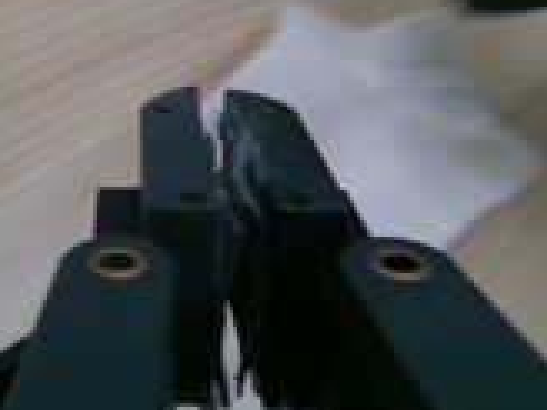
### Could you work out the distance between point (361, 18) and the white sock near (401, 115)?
roughly 5.3 centimetres

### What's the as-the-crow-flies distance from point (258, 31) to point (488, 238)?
roughly 9.8 centimetres

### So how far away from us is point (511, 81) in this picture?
roughly 30.0 centimetres

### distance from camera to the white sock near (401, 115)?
roughly 25.2 centimetres

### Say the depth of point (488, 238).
roughly 23.2 centimetres

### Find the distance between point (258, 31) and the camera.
roughly 24.9 centimetres

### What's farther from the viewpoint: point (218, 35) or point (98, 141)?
point (218, 35)

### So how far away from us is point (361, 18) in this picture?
roughly 28.4 centimetres

